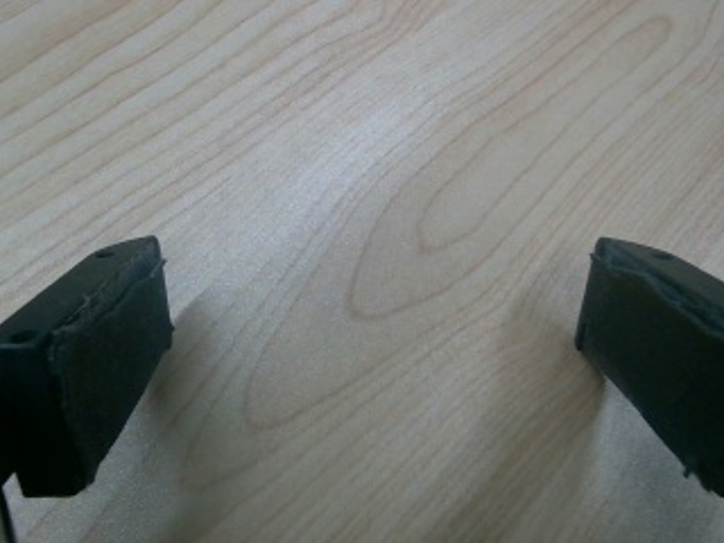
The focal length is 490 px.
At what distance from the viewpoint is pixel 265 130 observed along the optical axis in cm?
12.2

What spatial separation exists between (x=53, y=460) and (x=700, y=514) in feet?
0.35

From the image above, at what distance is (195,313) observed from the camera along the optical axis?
0.331 ft

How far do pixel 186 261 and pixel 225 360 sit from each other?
24 mm

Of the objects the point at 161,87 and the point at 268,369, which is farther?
the point at 161,87

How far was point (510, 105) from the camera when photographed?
0.13 meters

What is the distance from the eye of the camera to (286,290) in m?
0.10

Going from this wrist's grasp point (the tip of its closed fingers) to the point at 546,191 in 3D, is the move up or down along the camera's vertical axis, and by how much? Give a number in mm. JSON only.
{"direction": "up", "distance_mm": 21}

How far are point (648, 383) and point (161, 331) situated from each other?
0.265ft

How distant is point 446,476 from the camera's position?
0.298 ft

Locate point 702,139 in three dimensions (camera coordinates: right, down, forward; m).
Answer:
(0.086, -0.033, 0.127)

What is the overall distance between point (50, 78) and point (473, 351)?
0.13 metres

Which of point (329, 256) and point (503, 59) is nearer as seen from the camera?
point (329, 256)

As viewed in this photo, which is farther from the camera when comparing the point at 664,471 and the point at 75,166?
the point at 75,166

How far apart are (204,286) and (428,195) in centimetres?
5.5

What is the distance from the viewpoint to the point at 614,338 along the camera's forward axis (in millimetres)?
84

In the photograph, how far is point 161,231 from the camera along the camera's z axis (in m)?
0.11

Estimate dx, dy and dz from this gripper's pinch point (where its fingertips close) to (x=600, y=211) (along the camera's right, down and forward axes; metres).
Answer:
(0.051, -0.016, 0.005)

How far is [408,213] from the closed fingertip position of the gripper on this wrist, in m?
0.02

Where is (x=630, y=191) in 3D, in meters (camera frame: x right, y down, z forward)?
(0.064, -0.019, 0.120)

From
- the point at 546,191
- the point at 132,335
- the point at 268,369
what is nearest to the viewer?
the point at 132,335

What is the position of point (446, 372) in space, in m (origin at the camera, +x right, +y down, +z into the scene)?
(0.017, 0.020, 0.099)

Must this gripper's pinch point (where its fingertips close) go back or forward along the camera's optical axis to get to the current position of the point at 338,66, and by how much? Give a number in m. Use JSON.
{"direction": "forward", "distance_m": 0.019}

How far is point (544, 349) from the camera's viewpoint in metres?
0.10

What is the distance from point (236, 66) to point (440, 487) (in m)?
0.11

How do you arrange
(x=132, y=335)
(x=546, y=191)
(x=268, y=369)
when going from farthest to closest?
(x=546, y=191), (x=268, y=369), (x=132, y=335)

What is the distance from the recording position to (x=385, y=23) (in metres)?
0.14
